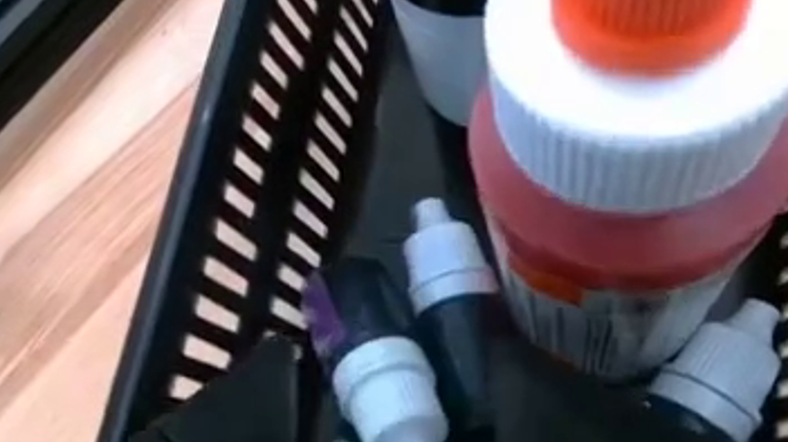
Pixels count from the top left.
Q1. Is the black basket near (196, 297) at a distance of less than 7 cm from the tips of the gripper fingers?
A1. Yes.

